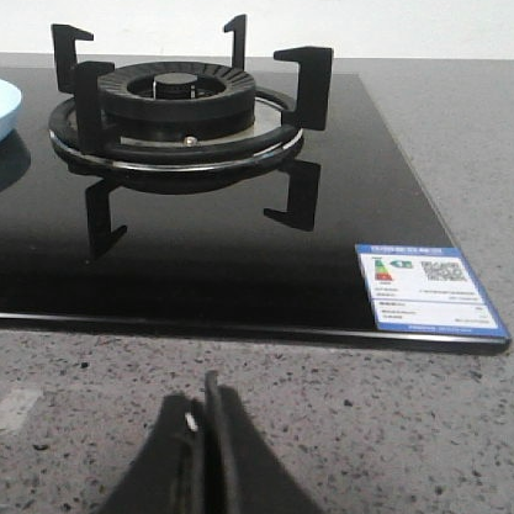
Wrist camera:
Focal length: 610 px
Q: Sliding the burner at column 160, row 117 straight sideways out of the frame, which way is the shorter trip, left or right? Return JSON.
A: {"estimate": "left"}
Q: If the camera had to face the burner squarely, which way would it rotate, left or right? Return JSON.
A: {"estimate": "left"}
